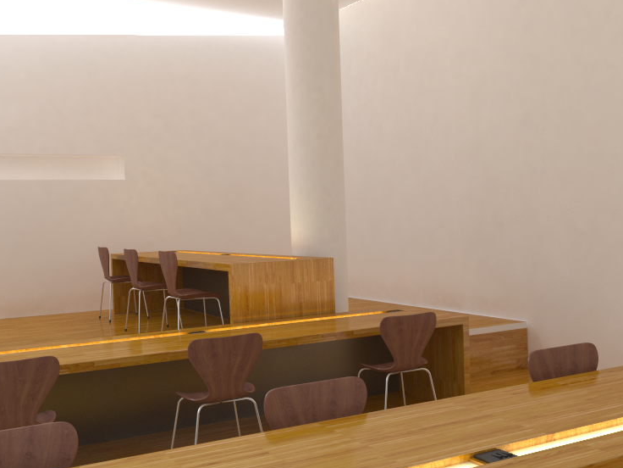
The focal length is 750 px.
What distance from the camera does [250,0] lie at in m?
7.97

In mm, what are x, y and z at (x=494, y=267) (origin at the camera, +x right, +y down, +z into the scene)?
(1553, 284, 6318)

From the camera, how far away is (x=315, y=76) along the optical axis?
221 inches

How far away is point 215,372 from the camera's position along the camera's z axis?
11.9 ft

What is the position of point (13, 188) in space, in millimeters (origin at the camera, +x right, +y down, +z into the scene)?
(-2993, -453, 7624)

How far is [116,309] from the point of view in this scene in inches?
299

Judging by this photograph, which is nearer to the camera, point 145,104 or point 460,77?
point 460,77

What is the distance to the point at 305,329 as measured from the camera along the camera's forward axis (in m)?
4.41

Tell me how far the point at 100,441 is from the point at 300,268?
64.9 inches

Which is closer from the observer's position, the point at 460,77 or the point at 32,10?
the point at 460,77

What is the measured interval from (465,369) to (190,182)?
467cm

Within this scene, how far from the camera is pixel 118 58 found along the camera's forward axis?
8.12 metres

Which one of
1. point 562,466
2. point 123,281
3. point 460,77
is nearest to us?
point 562,466

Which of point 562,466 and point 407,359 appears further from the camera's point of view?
point 407,359

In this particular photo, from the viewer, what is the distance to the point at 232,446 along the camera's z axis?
2.13 metres

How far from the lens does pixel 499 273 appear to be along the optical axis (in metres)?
6.26

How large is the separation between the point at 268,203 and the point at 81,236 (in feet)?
7.19

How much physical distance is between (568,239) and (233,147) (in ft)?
14.3

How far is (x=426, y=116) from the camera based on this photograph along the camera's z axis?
23.2 feet

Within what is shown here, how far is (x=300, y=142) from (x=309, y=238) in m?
0.72

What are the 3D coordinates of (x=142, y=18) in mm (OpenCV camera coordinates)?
(-1859, -2373, 8372)

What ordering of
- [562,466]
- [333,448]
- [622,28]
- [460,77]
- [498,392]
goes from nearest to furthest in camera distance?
[562,466]
[333,448]
[498,392]
[622,28]
[460,77]

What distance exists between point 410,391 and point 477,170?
7.17 ft
